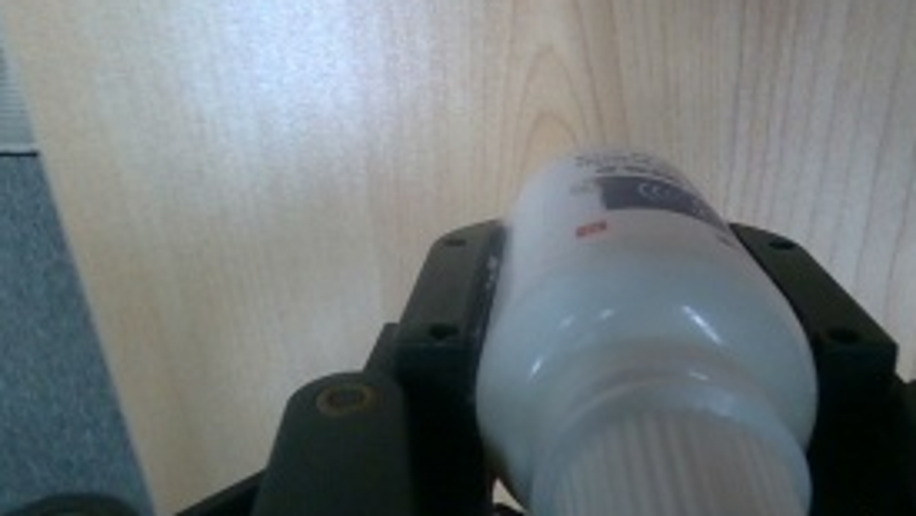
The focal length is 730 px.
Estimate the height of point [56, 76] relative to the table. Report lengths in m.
0.000 metres
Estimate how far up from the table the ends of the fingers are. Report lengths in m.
0.073 metres
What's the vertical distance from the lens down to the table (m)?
0.173 metres
